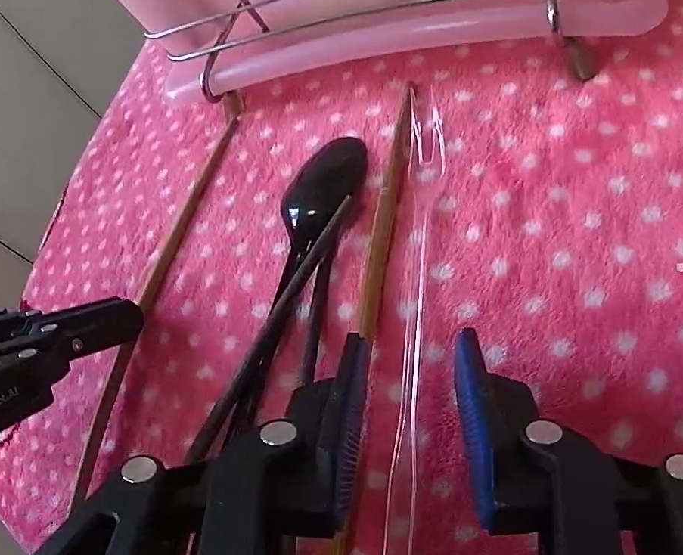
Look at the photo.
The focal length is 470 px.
Query: Going by depth from the camera, is the pink dotted towel at <597, 211> the nearer one relative to the surface at <76, 212>?
Result: Yep.
Query: Camera-to-surface at <436, 118> range? [m] No need to be exact. Reply in plain English.
Result: Looks like 0.19 m.
Query: Compare the depth of the surface at <665, 356> and the surface at <445, 82>; which is closer to the camera? Reply in plain English.
Result: The surface at <665, 356> is nearer the lens.
Query: Is the camera more than 0.12 m away from the surface at <512, 531>?
Result: Nope.
Query: Now find how far the pink dotted towel at <597, 211> is from the surface at <445, 82>. [m] No need to be exact. Reply in plain English.
Result: Somewhere around 0.09 m.
Query: If I'm looking through this camera, how far away is the surface at <436, 314>? [m] No need to be exact. Reply in plain English.
Result: Somewhere near 0.15 m.
Query: depth from camera for the surface at <566, 3>
[m] No need to be exact. Reply in plain English.
Result: About 0.14 m from the camera.
Query: How far would I have to move to get from the surface at <512, 531> to the surface at <436, 314> in a straight line? [m] No need to be exact. Reply in plain English.
Result: That's roughly 0.09 m.
